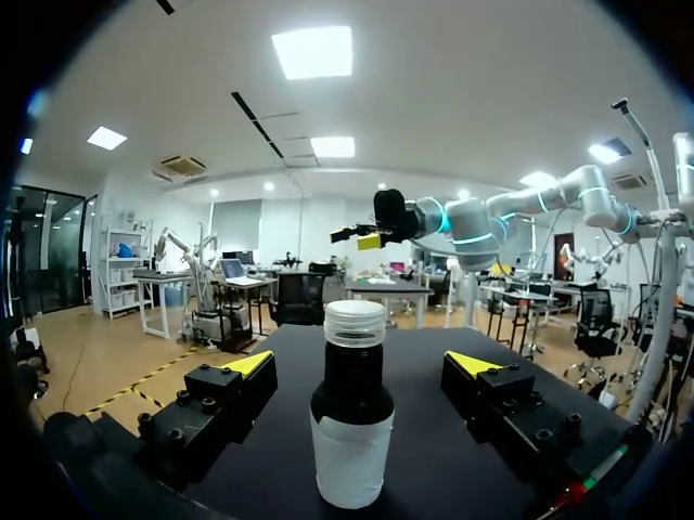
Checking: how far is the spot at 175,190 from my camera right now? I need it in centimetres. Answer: approximately 382.6 centimetres
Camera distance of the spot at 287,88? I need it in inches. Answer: approximately 63.7 inches
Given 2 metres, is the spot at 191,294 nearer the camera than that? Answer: no
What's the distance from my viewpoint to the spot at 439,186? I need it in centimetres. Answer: approximately 396.5 centimetres
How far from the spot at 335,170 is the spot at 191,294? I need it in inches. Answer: approximately 162.3 inches
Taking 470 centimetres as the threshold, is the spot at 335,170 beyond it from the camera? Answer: no
